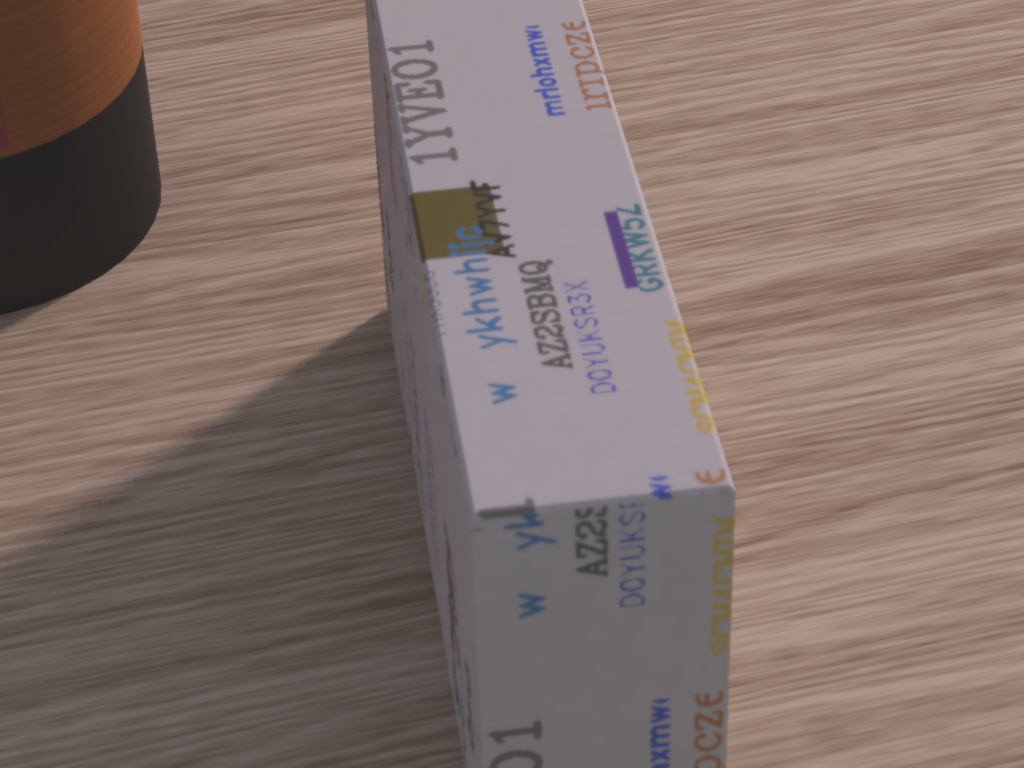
**Q: distance between the point at (442, 621) and the point at (601, 748)?
1. 357 mm
2. 77 mm
3. 166 mm
4. 36 mm**
2

**Work out whether the point at (632, 143) or the point at (442, 621) is the more distant one.
1. the point at (632, 143)
2. the point at (442, 621)**
1

**From the camera, how far is the point at (601, 748)?
1. 771 mm
2. 421 mm**
2

**Depth check: is the point at (469, 686) in front of the point at (159, 82) from the camera's point of view?
1. Yes
2. No**
1

**What's the distance from my viewpoint to the point at (521, 566)?
1. 187 mm
2. 271 mm
3. 128 mm
4. 394 mm**
4

**Depth reading at the point at (436, 217)?
1. 446 mm
2. 1118 mm
3. 706 mm**
1

**Between the point at (632, 143) and the point at (469, 686), how far is it?
1. 385 mm
2. 225 mm
3. 131 mm
4. 658 mm**
2

**What's the as-the-crow-flies distance from the point at (521, 566) to the point at (436, 217)?
1. 78 mm
2. 43 mm
3. 253 mm
4. 140 mm**
1

